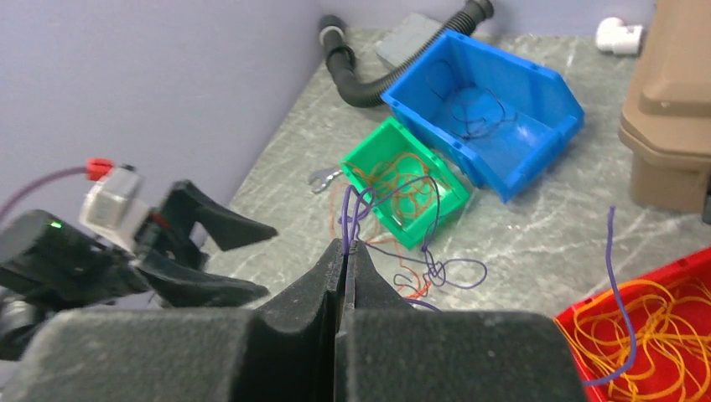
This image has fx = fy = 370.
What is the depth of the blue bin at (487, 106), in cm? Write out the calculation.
Real size ≈ 25.2 cm
Opposite edges: (429, 48), (547, 164)
Size in pixels = √((547 - 429)² + (164 - 48)²) = 165 px
Depth = focal length × real size / size in pixels = 370 × 25.2 / 165 = 56.5 cm
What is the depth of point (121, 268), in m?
0.356
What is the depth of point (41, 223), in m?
0.320
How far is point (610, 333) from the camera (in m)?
0.386
